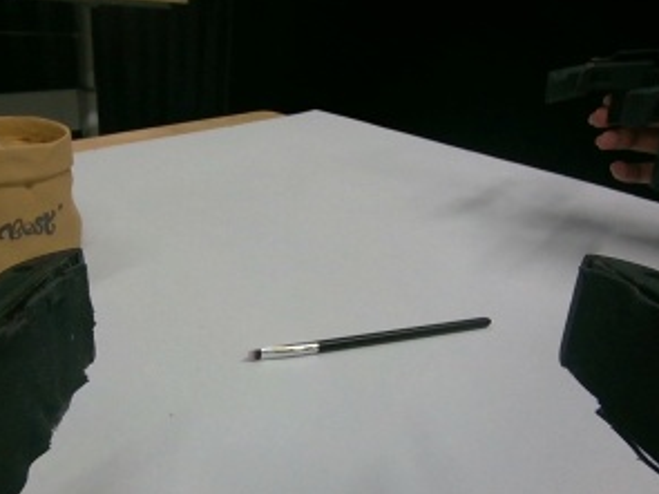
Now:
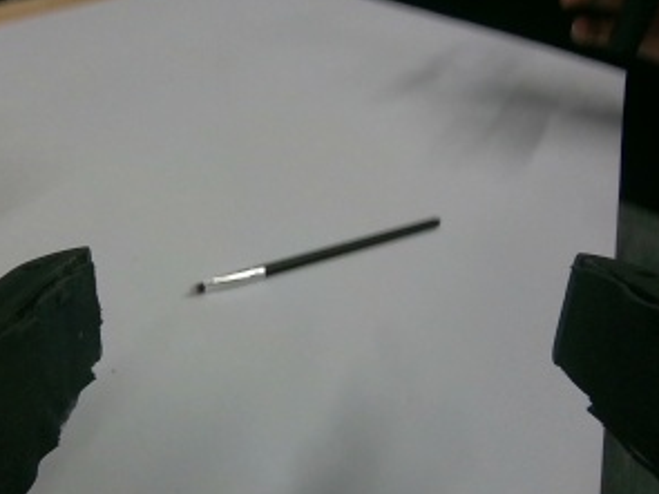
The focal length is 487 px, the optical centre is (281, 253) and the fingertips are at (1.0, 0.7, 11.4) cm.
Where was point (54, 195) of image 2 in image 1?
[140, 270]
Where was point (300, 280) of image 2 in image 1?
[350, 358]
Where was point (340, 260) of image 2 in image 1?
[390, 345]
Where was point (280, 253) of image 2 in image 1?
[333, 334]
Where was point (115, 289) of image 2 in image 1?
[181, 349]
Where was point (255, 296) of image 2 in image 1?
[307, 367]
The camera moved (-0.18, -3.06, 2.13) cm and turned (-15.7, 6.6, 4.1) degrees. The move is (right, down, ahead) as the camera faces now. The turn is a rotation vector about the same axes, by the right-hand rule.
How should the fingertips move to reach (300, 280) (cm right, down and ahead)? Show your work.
Match in image 1: (350, 358)
Lens distortion: small
Without the rotation = (350, 358) rotated by (15.7, -6.6, -4.1) degrees = (295, 219)
Shift in y = 219 - 280 = -61 px
Pixels from centre = 219 - 253 = -34 px
Depth = (focal length * move down - pixels from centre * move ahead) / shift = (487 * (-3.06) - (-34) * 2.13) / (-61) = (-1490.22 - (-72.42)) / (-61) = -1417.8 / (-61) = 23.2 cm
Right of the camera = (x - centre x) * depth / focal length = (300 - 281) * 23.2 / 487 = 0.9 cm
Down from the camera = (y - centre y) * depth / focal length = (280 - 253) * 23.2 / 487 = 1.3 cm
From the fingertips = (right, down, depth) - fingertips = (0.9, 1.3, 23.2) - (1.0, 0.7, 11.4) = (-0.1, 0.6, 11.8) cm
Between the fingers? no
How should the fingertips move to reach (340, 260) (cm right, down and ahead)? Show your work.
Match in image 1: (390, 345)
Lens distortion: small
Without the rotation = (390, 345) rotated by (15.7, -6.6, -4.1) degrees = (332, 204)
Shift in y = 204 - 260 = -56 px
Pixels from centre = 204 - 253 = -49 px
Depth = (focal length * move down - pixels from centre * move ahead) / shift = (487 * (-3.06) - (-49) * 2.13) / (-56) = (-1490.22 - (-104.37)) / (-56) = -1385.85 / (-56) = 24.7 cm
Right of the camera = (x - centre x) * depth / focal length = (340 - 281) * 24.7 / 487 = 3.0 cm
Down from the camera = (y - centre y) * depth / focal length = (260 - 253) * 24.7 / 487 = 0.4 cm
From the fingertips = (right, down, depth) - fingertips = (3.0, 0.4, 24.7) - (1.0, 0.7, 11.4) = (2.0, -0.3, 13.3) cm
Between the fingers? no
